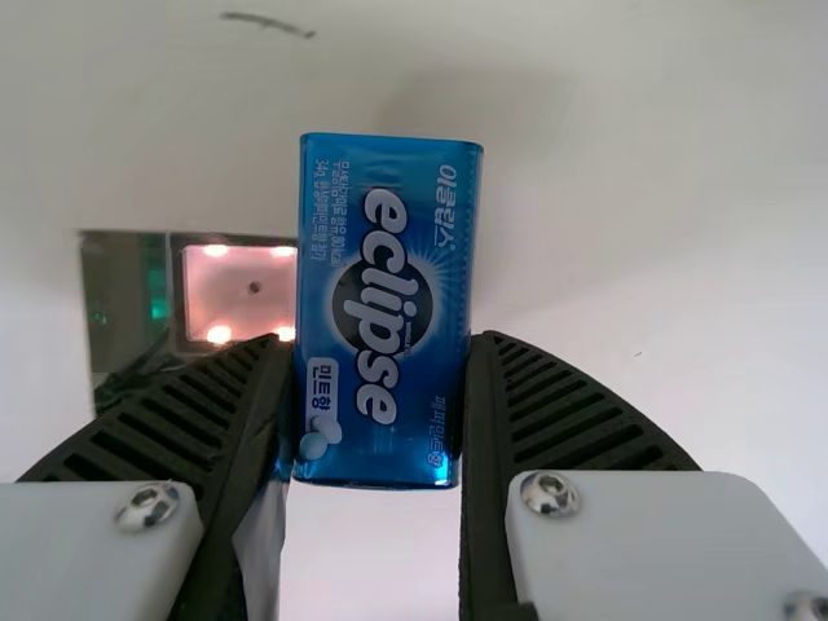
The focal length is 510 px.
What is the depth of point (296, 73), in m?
0.133
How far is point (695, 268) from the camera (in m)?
0.160
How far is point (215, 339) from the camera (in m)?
0.145
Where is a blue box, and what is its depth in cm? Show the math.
Pixel: (386, 203)
Edges: (373, 485), (392, 137)
Apparent size = √((392 − 373)² + (485 − 137)²) = 349 px
Actual size ≈ 7.5 cm
Depth = focal length × actual size / apparent size = 510 × 7.5 / 349 = 11.0 cm
